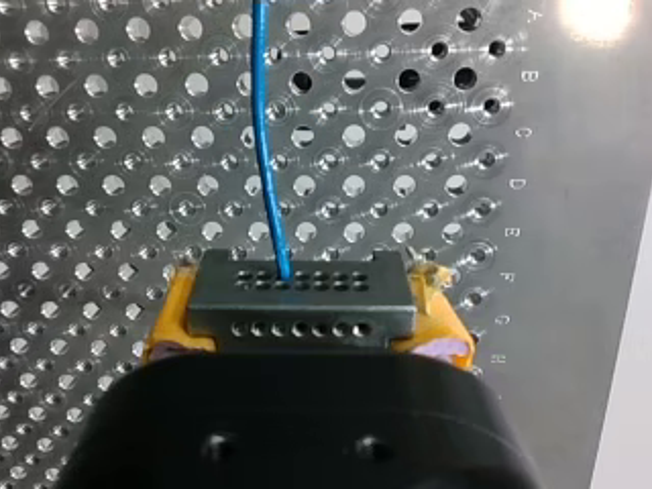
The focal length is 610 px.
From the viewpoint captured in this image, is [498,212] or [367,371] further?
[498,212]

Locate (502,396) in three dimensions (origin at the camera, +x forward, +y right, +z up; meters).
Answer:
(0.282, 0.080, -0.069)

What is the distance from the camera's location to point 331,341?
11.9cm

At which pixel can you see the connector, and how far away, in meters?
(294, 304), 0.116 meters

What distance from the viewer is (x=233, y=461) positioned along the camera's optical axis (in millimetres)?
72

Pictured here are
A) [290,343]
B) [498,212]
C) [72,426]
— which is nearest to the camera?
[290,343]

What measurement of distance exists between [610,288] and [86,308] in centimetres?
23.0

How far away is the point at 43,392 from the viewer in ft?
0.982

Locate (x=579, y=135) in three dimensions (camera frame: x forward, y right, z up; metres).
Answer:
(0.235, 0.095, 0.041)

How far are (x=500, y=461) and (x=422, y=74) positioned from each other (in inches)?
7.02

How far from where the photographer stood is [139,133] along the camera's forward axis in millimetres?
244

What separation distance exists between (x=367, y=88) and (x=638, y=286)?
0.529 feet

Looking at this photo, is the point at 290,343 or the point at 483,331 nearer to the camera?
the point at 290,343

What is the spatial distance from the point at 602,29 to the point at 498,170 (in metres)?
0.059

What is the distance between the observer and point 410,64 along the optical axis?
22.8 centimetres

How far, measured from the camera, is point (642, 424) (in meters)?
0.297

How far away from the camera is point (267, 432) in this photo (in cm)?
7.6

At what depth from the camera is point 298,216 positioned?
254mm
